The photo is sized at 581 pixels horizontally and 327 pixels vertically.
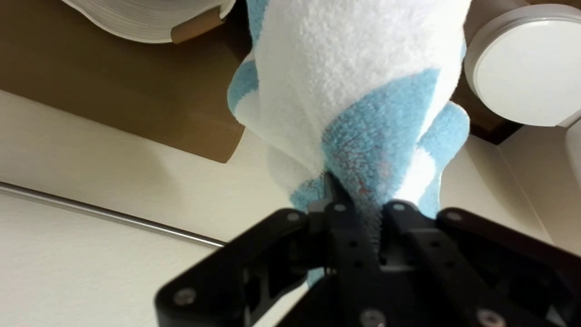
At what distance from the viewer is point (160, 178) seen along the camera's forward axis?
754 millimetres

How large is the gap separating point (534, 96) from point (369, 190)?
131.5 cm

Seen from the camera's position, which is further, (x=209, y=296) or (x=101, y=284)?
(x=101, y=284)

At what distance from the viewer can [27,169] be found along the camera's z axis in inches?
24.87

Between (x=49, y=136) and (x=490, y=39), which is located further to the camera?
(x=490, y=39)

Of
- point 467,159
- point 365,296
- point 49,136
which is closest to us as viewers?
point 365,296

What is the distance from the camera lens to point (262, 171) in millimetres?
916

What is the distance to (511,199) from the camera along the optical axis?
56.52 inches

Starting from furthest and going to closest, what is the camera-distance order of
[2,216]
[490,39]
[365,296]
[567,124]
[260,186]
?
[567,124], [490,39], [260,186], [2,216], [365,296]

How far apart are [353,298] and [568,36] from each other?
4.264 feet

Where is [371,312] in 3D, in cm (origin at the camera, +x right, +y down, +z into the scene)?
(1.7, 3.2, 7.1)

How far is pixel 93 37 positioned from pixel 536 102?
4.426 feet

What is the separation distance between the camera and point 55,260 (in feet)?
1.844

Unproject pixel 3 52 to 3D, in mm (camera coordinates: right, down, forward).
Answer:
(-547, -211, 631)

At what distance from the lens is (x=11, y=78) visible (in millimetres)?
674

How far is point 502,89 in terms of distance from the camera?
1129 millimetres

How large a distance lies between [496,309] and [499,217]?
145.2cm

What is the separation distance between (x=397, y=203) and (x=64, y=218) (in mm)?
664

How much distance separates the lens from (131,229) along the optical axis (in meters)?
0.653

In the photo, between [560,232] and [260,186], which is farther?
[560,232]

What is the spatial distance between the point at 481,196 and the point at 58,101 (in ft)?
4.706

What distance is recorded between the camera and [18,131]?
669 millimetres

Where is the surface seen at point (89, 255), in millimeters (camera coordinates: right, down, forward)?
(-360, 161, 590)
